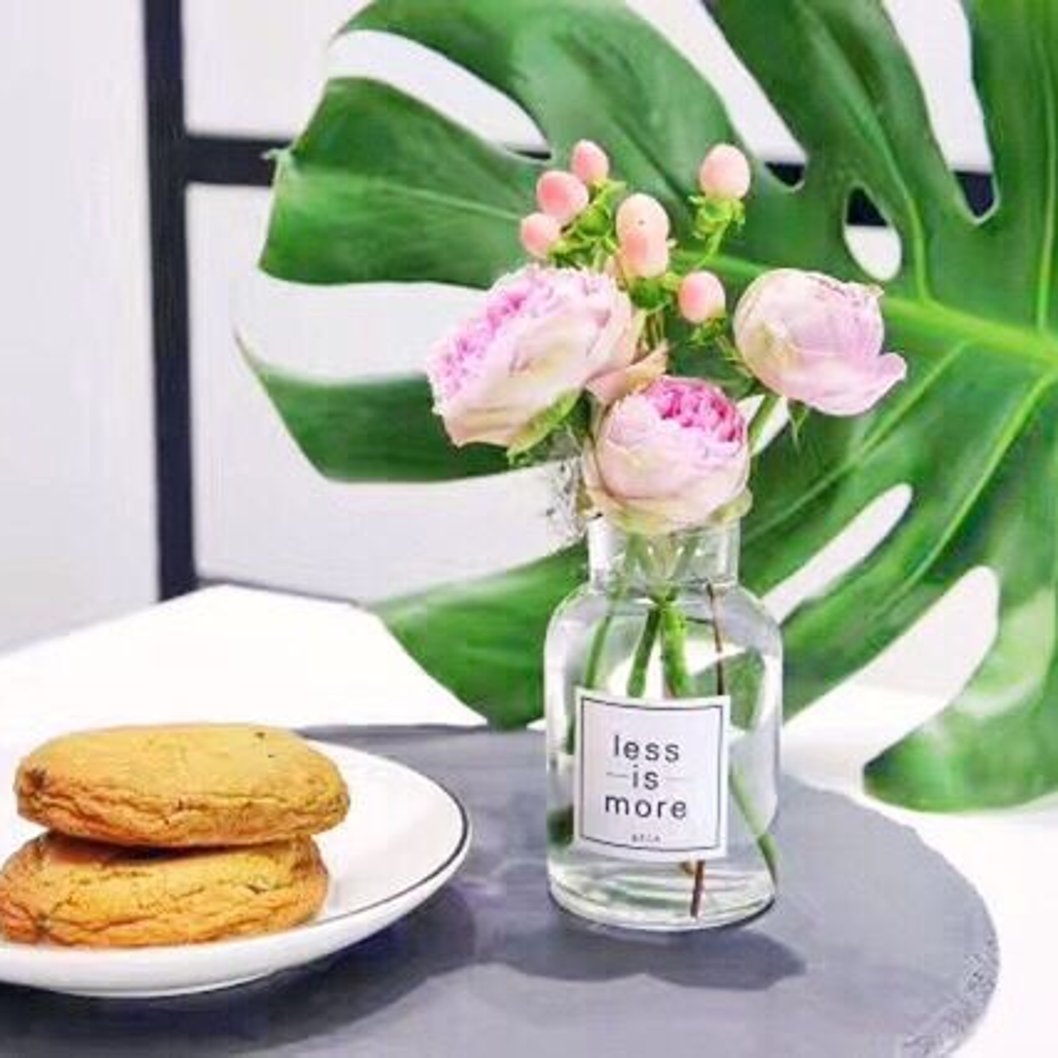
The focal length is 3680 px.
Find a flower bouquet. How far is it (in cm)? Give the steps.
Pixel: (659, 522)
Edge pixels: (599, 150), (666, 925)
Size in the image = √((666 − 599)² + (925 − 150)²) = 778 px
Real size ≈ 23.7 cm
Distance = focal length × real size ÷ size in the image = 3680 × 23.7 ÷ 778 = 112.1 cm
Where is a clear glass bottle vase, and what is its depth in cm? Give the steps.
Pixel: (664, 733)
Edge pixels: (664, 535), (664, 927)
Size in the image = 927 − 535 = 392 px
Real size ≈ 12.2 cm
Distance = focal length × real size ÷ size in the image = 3680 × 12.2 ÷ 392 = 114.5 cm
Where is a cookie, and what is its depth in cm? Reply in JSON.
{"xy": [152, 892], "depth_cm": 106.9}
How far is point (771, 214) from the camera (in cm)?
133.2
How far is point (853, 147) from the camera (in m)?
1.322
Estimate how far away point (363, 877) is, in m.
1.150
